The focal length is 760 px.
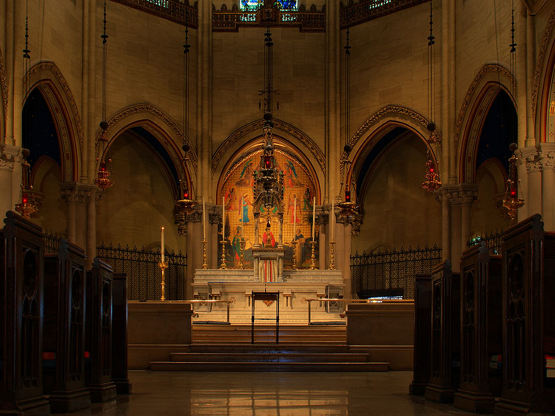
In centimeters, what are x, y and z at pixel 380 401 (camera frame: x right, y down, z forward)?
(92, 172, 678)

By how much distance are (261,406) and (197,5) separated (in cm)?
1727

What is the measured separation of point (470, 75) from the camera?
1849 cm

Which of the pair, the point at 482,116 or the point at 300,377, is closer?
the point at 300,377

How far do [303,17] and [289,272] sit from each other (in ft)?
25.4

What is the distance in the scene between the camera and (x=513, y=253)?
531cm

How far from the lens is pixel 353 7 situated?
21410 mm

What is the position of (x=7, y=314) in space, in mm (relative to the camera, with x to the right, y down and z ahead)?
(-1742, 686, 4893)

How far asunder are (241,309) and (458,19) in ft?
29.5

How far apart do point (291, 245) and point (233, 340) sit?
8.54m

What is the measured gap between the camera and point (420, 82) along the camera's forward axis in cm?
1987

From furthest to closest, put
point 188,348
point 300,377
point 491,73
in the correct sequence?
point 491,73 > point 188,348 > point 300,377

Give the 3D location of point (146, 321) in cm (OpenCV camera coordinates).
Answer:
(-213, 184, 1231)

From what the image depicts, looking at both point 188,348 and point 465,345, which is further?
point 188,348

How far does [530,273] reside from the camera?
4935mm

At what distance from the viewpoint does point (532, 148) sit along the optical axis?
15.4 m

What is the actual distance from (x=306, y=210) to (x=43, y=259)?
16590mm

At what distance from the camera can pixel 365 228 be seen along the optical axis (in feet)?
75.8

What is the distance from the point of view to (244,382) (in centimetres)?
905

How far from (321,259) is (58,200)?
7.75 meters

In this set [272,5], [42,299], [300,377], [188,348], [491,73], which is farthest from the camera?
[272,5]

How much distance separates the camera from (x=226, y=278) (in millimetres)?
18116
